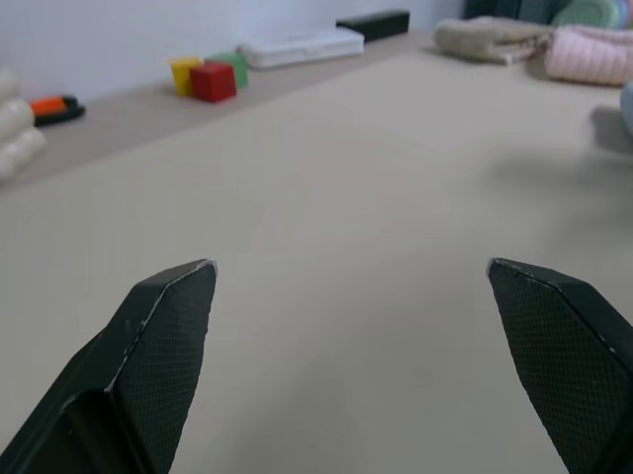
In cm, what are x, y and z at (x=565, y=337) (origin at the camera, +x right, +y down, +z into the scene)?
(4.6, 1.8, 7.0)

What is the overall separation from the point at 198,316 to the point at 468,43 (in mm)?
657

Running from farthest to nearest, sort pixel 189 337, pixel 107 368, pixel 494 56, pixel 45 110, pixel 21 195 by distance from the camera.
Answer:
pixel 494 56, pixel 45 110, pixel 21 195, pixel 189 337, pixel 107 368

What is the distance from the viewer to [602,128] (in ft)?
1.26

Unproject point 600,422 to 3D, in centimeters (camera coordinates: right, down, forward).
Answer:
(4.6, 3.0, 6.2)

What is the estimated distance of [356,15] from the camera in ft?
2.66

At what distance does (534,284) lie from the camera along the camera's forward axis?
0.261 ft

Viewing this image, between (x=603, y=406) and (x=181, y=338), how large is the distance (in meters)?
0.07

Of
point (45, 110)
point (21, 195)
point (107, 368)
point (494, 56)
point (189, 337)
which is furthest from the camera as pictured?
point (494, 56)

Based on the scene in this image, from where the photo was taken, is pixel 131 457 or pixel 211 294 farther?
pixel 211 294

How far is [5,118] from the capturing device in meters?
0.34

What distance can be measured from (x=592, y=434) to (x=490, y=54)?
0.64m

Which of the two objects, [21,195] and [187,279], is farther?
[21,195]

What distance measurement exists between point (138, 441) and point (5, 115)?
0.40 m

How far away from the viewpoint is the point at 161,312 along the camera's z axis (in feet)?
0.23

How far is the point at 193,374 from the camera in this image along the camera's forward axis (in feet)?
0.27

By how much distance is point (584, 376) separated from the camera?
6.5 cm

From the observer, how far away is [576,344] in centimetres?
6.7

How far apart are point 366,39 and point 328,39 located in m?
0.13

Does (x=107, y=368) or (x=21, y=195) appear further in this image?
(x=21, y=195)

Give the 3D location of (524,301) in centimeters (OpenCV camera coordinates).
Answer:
(4.5, 1.4, 8.3)

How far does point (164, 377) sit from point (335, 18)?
33.47 inches

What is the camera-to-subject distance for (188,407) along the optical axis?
79 millimetres
